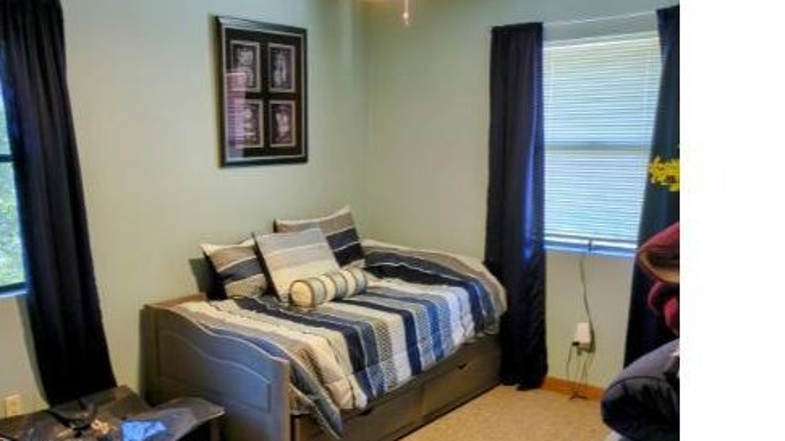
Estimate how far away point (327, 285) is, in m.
3.592
